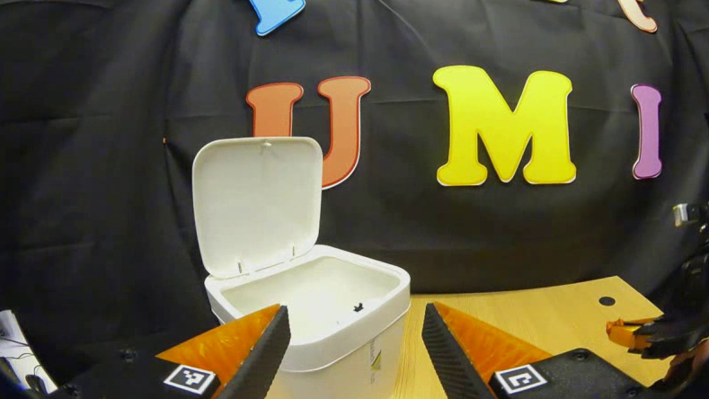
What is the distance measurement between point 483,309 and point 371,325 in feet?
1.602

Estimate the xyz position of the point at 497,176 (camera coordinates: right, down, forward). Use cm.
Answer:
(31.2, -5.6, 57.0)

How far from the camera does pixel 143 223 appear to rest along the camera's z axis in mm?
628

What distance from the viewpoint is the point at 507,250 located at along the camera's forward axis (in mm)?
610

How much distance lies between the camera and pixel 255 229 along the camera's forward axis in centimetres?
35.1

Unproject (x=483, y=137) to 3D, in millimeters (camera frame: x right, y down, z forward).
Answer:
(275, -149, 559)

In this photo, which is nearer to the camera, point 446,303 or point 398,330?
point 398,330

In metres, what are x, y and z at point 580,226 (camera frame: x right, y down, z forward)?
(0.550, 0.078, 0.541)

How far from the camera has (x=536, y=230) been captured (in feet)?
1.901

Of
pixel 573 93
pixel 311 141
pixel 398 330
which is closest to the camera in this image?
pixel 398 330

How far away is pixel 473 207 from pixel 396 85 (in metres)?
0.348

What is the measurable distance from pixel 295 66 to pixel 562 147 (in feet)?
2.210

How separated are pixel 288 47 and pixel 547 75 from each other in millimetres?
640

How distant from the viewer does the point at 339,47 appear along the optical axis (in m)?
0.598

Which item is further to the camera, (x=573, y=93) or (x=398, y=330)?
(x=573, y=93)

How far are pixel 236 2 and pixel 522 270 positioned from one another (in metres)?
1.189

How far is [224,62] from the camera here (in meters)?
0.644

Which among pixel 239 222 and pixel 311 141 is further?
pixel 311 141

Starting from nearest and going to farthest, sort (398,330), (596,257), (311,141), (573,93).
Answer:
(398,330) → (311,141) → (573,93) → (596,257)

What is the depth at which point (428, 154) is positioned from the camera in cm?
59.3

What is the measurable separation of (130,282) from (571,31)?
1.405 m

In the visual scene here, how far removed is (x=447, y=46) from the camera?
0.546 metres

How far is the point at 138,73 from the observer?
552 mm
